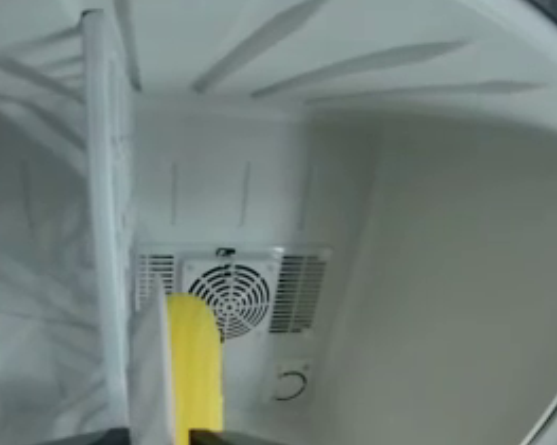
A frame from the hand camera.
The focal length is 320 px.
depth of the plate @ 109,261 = 3.1 in
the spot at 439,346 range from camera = 9.2 in
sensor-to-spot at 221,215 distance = 10.4 in
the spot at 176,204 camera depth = 9.7 in
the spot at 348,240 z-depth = 12.4 in
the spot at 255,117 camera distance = 9.8 in
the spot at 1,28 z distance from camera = 2.2 in
